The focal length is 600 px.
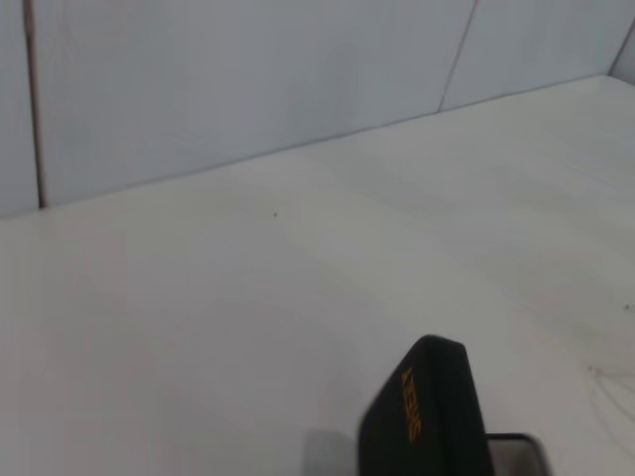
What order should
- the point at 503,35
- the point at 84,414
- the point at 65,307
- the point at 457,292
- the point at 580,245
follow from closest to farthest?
the point at 84,414
the point at 65,307
the point at 457,292
the point at 580,245
the point at 503,35

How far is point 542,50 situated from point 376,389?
52.9 cm

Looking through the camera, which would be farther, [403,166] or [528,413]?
[403,166]

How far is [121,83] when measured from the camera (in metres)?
0.360

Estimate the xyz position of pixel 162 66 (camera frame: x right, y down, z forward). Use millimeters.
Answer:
(-91, -106, 371)

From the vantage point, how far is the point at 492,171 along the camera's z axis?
537 millimetres

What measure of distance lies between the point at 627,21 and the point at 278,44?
1.940 ft

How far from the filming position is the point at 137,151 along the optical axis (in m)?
0.396

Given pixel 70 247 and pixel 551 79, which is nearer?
pixel 70 247

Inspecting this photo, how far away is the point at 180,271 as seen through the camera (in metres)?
0.351

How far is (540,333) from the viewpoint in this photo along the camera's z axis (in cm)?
36.8

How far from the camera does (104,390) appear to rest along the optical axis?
0.909ft

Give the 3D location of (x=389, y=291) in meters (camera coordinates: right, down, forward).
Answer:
(0.048, 0.031, 0.373)

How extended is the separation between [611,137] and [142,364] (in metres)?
0.573

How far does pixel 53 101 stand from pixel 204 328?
0.153 metres

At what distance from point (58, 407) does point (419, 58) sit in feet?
1.383

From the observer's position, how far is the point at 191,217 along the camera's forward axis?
0.396m

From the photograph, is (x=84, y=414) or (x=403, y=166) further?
(x=403, y=166)

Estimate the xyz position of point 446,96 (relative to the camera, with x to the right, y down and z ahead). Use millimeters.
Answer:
(137, -145, 611)

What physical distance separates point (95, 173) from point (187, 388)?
169 millimetres

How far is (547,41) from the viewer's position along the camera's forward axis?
26.91 inches

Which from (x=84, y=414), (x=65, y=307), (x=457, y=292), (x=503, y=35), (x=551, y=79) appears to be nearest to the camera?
(x=84, y=414)

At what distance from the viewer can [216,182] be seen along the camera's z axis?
17.12 inches
